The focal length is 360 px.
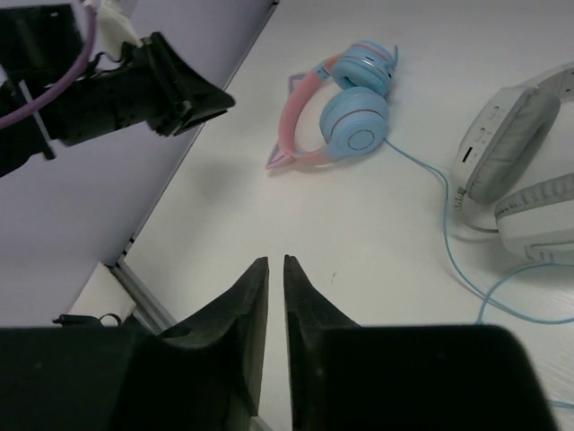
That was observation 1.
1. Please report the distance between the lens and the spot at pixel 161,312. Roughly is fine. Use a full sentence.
The spot at pixel 161,312 lies at roughly 23in from the camera.
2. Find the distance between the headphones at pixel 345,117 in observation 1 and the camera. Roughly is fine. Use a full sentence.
The camera sees the headphones at pixel 345,117 in observation 1 at a depth of 16in.
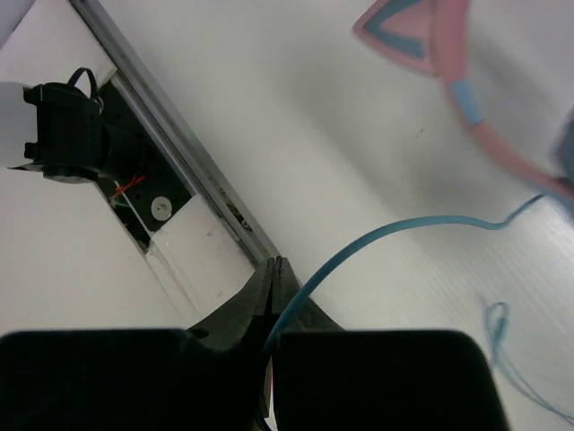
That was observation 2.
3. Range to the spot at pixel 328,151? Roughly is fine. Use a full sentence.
Measured from the camera, the spot at pixel 328,151 is 15in away.
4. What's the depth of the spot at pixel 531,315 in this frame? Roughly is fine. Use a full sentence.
From where the picture was taken, the spot at pixel 531,315 is about 12in away.
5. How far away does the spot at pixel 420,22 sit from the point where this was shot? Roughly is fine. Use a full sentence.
Seen from the camera, the spot at pixel 420,22 lies at a depth of 7in.
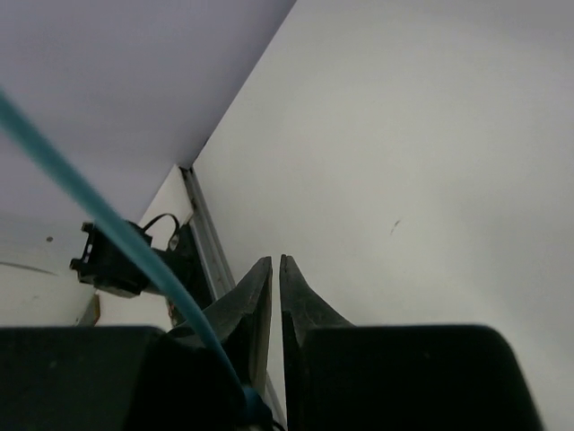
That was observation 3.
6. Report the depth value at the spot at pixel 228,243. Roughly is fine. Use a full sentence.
The spot at pixel 228,243 appears at a camera distance of 19in.
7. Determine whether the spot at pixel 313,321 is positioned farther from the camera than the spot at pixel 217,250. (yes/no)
No.
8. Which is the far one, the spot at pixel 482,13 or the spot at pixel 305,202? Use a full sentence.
Out of the spot at pixel 482,13 and the spot at pixel 305,202, the one further from the camera is the spot at pixel 305,202.
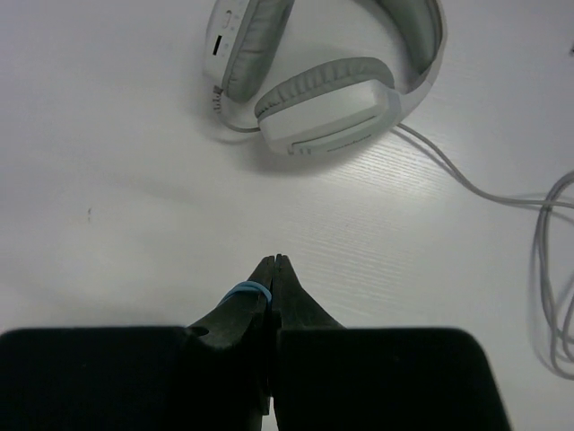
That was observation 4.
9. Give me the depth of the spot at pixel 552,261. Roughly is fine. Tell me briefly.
The spot at pixel 552,261 is at a depth of 13in.
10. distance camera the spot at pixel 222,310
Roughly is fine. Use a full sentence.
Looking through the camera, the spot at pixel 222,310 is about 4in away.
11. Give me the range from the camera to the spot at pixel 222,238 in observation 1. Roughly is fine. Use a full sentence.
Relative to the camera, the spot at pixel 222,238 in observation 1 sits at a depth of 22in.
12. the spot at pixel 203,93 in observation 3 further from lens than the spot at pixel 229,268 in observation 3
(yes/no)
Yes.
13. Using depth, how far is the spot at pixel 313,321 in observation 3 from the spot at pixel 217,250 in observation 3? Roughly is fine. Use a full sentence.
A straight line from the spot at pixel 313,321 in observation 3 to the spot at pixel 217,250 in observation 3 would be 17in long.
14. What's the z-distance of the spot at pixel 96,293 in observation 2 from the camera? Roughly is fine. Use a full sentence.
From the lens, the spot at pixel 96,293 in observation 2 is about 19in away.
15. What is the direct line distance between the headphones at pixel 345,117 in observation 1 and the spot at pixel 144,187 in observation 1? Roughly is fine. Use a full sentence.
distance from the headphones at pixel 345,117 in observation 1 to the spot at pixel 144,187 in observation 1 is roughly 20in
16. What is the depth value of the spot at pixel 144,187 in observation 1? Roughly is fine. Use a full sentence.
In camera coordinates, the spot at pixel 144,187 in observation 1 has a depth of 30in.
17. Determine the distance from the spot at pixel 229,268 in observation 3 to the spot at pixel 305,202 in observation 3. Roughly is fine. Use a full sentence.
As the crow flies, the spot at pixel 229,268 in observation 3 to the spot at pixel 305,202 in observation 3 is 6in.
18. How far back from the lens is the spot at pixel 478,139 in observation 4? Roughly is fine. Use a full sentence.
The spot at pixel 478,139 in observation 4 has a depth from the camera of 14in.
